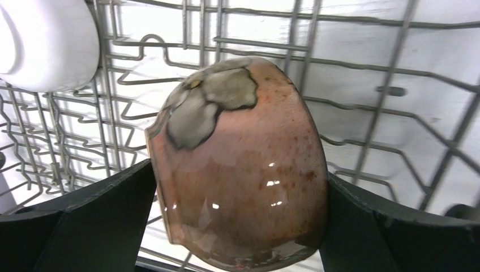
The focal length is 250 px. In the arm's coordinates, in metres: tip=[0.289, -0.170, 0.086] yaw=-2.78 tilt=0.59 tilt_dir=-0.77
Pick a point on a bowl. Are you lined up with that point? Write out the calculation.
Bowl: pixel (243, 170)
Spot straight below the gripper: (230, 167)
Error right in the image ≈ 0.021 m
Error up in the image ≈ 0.023 m
Image right, in the arm's axes = (cos(yaw), sin(yaw)) = (cos(-2.78), sin(-2.78)) = (-0.935, -0.354)
Image up, in the arm's axes = (-sin(yaw), cos(yaw)) = (0.354, -0.935)
Move = error right × image right + error up × image up = 0.021 × (-0.935, -0.354) + 0.023 × (0.354, -0.935) = (-0.011, -0.029) m
Goal = tip + move = (0.289, -0.170) + (-0.011, -0.029) = (0.278, -0.199) m
Length of the move = √((-0.011)² + (-0.029)²) = 0.031 m
Lined up (within 0.02 m)? 0.031 ≥ 0.02, so no
